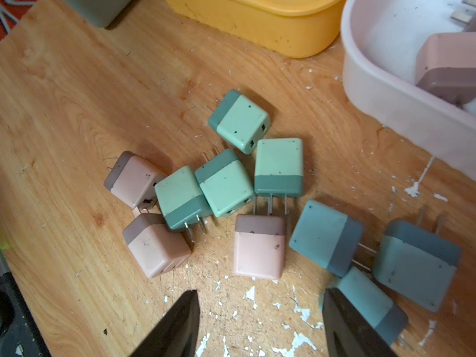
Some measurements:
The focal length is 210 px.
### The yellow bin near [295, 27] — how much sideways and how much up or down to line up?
3 centimeters to the right / 12 centimeters up

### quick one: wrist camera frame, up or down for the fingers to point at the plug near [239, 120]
up

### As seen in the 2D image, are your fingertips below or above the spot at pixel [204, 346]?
above

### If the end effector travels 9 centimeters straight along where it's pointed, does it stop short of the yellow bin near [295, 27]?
yes

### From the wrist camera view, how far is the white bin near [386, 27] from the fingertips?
about 25 centimeters

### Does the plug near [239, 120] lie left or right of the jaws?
left

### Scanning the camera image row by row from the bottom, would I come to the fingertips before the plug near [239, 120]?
yes

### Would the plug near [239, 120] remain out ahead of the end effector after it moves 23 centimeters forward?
no

